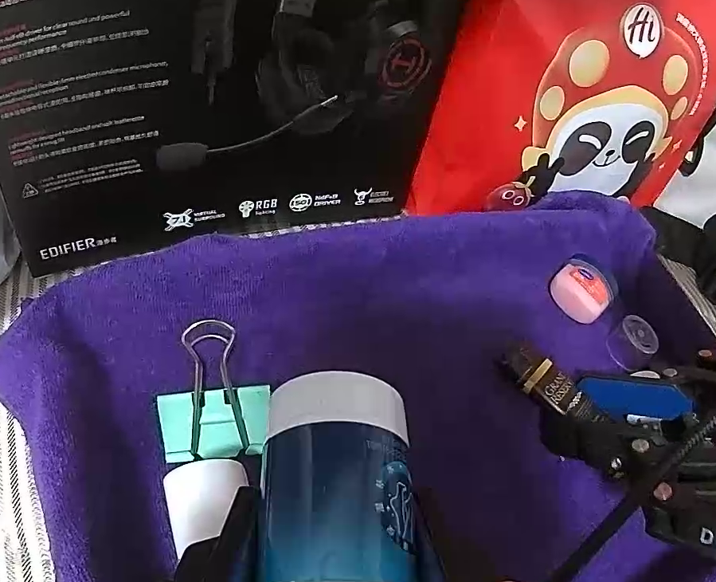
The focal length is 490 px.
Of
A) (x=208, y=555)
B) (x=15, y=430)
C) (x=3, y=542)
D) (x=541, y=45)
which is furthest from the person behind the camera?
(x=541, y=45)

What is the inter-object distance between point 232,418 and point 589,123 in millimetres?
243

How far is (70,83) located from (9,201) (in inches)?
2.42

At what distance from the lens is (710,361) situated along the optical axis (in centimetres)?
18.8

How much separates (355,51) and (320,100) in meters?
0.028

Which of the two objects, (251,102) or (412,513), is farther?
(251,102)

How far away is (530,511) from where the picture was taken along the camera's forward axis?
177 millimetres

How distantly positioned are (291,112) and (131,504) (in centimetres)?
17.3

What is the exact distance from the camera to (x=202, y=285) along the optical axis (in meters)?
0.191

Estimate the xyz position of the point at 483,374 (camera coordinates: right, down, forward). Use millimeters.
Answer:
(58, 37, 218)

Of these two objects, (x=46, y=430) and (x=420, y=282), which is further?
(x=420, y=282)

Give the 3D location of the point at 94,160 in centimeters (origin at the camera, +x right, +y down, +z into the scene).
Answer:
(-11.0, -6.0, 18.2)

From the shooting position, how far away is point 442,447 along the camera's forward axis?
0.189 meters

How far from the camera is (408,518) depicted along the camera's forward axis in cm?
9.3

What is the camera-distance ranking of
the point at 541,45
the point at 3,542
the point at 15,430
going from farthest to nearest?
the point at 541,45 → the point at 15,430 → the point at 3,542

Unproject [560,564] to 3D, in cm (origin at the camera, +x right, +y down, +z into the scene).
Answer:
(8.5, 10.7, 16.3)

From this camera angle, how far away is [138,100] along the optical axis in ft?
0.565

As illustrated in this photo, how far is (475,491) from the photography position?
0.179 meters

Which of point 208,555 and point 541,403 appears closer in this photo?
point 208,555

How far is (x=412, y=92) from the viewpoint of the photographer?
0.223 metres

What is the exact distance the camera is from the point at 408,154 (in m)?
0.254

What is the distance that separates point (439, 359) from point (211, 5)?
178mm

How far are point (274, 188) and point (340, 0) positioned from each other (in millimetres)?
99
